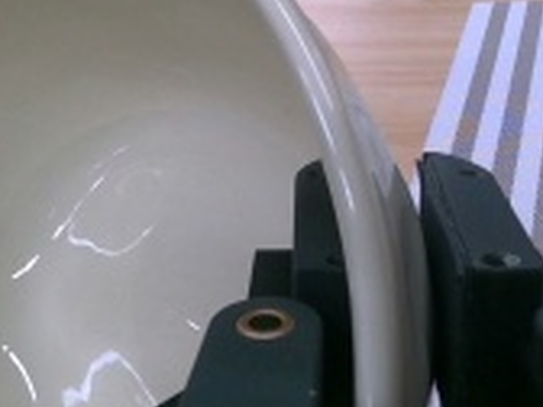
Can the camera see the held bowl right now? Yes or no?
Yes.

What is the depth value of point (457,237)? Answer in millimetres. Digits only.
80

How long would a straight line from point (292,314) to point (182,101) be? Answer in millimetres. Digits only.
107

